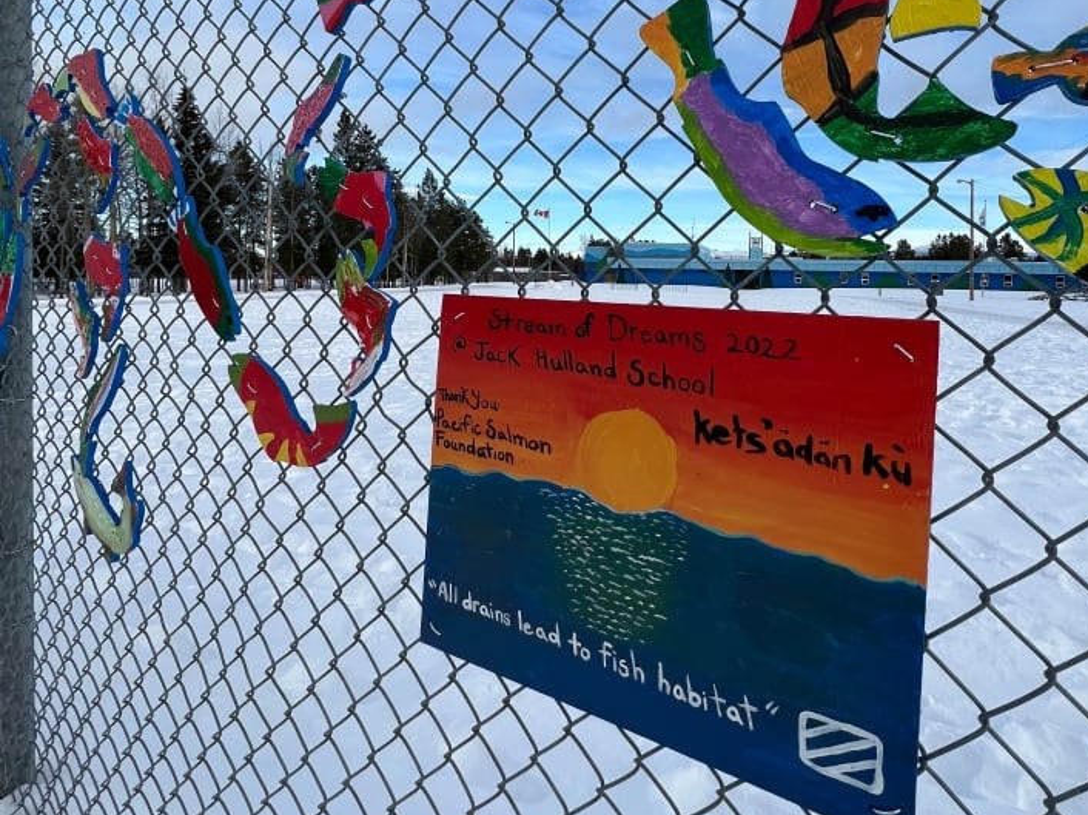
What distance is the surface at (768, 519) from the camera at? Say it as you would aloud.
One thousand forty-four millimetres
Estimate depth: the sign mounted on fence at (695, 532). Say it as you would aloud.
One thousand one hundred two millimetres
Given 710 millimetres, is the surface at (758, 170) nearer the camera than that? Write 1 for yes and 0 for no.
0
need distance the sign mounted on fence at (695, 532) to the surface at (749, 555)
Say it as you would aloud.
Sixty-nine millimetres
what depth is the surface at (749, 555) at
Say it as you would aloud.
One thousand fifty-nine millimetres
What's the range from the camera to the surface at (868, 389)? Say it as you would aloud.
Nine hundred seventy-three millimetres
